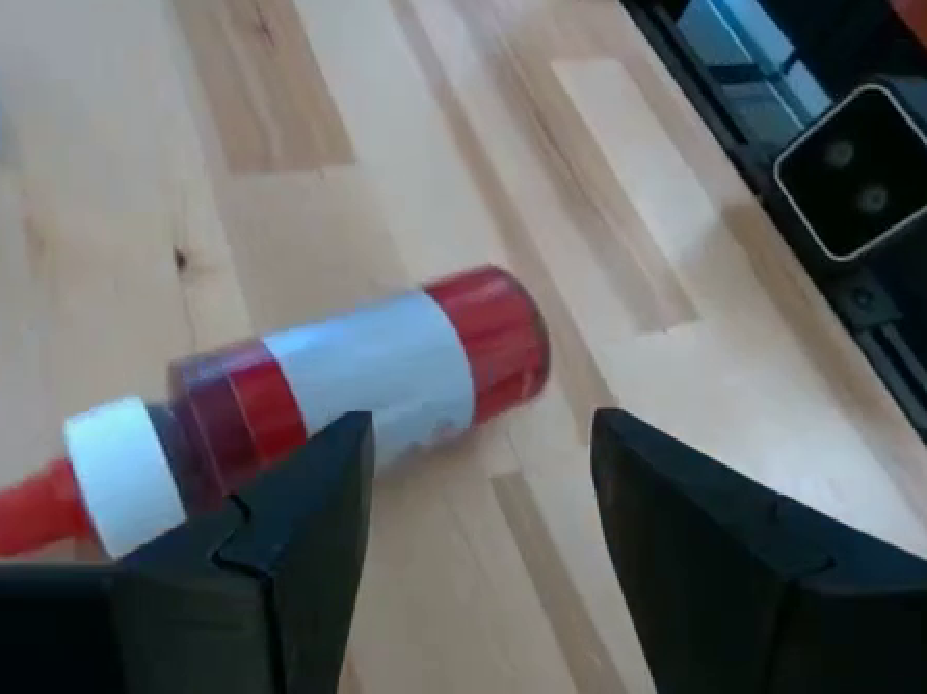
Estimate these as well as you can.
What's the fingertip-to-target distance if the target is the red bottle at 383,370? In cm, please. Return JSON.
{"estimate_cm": 3.3}
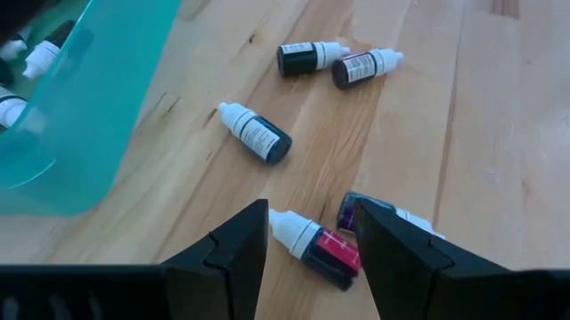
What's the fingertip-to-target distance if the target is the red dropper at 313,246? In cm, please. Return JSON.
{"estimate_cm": 2.1}
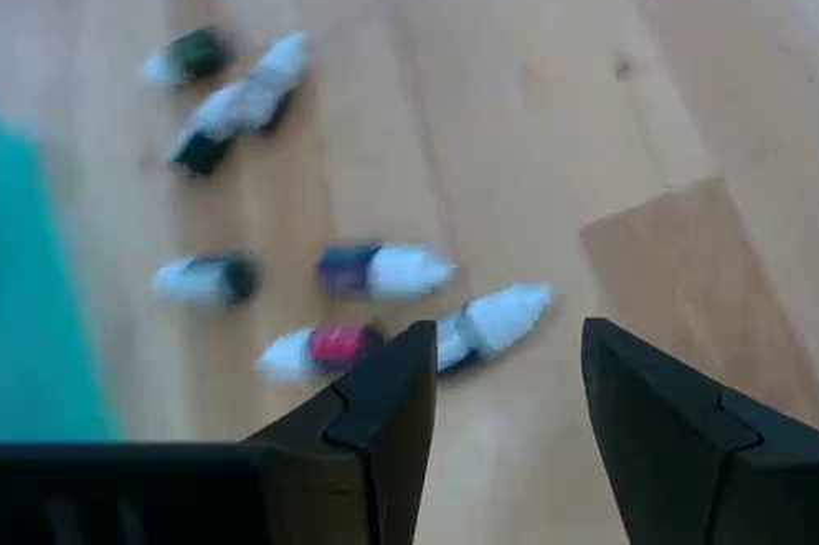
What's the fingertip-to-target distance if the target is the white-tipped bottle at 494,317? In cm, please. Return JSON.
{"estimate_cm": 5.4}
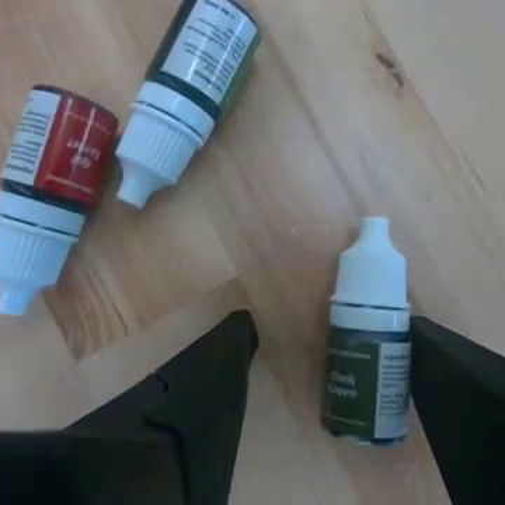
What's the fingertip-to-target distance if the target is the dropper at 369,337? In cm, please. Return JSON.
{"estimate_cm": 2.2}
